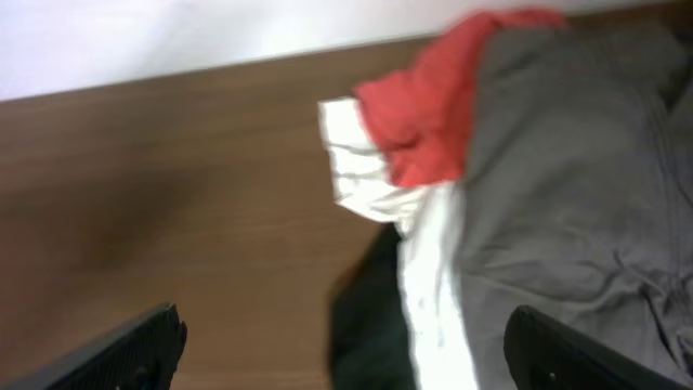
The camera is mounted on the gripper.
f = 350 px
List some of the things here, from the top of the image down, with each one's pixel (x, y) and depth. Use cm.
red cloth: [420, 117]; 41.5 cm
gray jacket: [579, 180]; 32.9 cm
white cloth: [429, 220]; 36.3 cm
black cloth: [369, 348]; 32.7 cm

